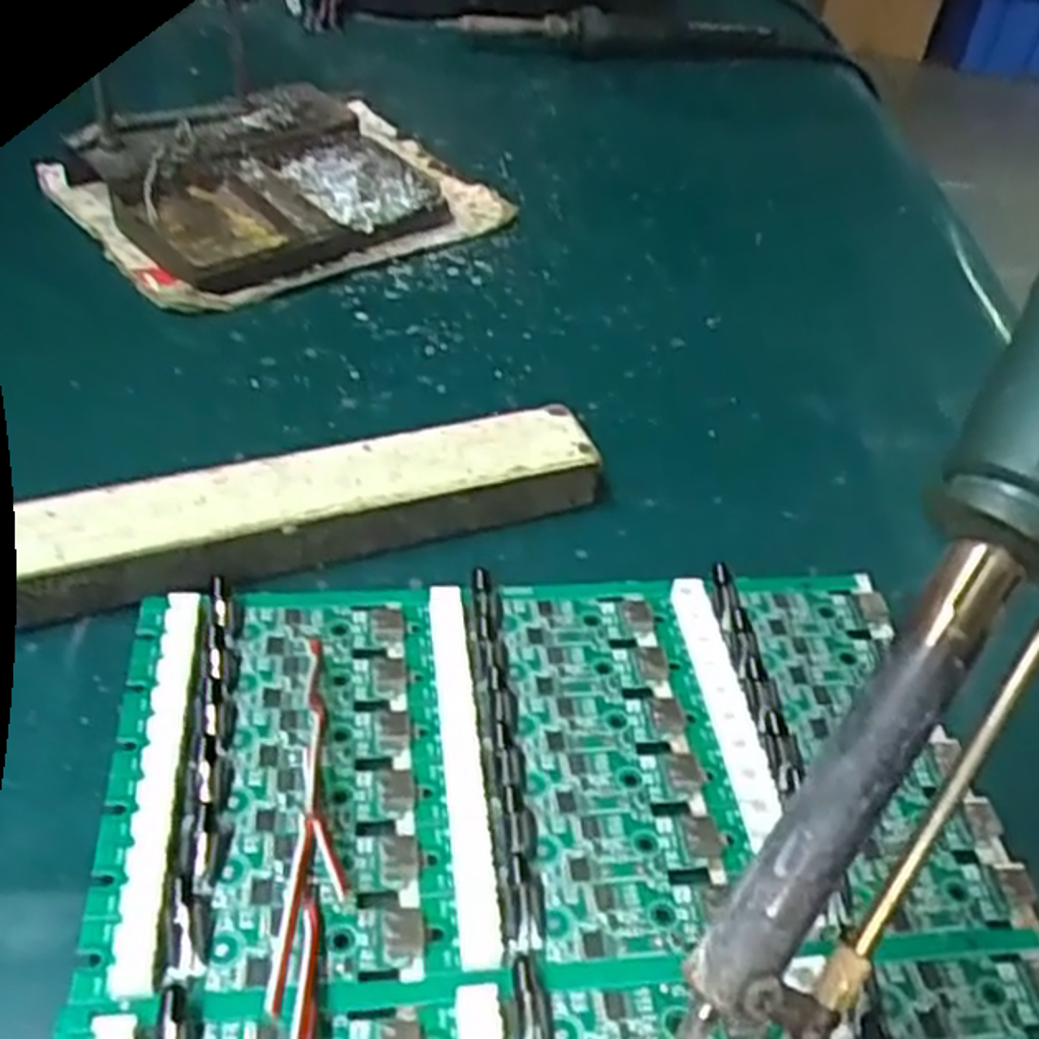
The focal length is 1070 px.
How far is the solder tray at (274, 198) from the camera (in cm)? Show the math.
Edge pixels: (37, 165), (514, 216)
Actual span ≈ 18.8 cm
Apparent span = sqrt((514 - 37)^2 + (216 - 165)^2) = 480 px
Distance = focal length * actual span / apparent span = 1070 * 18.8 / 480 = 41.9 cm
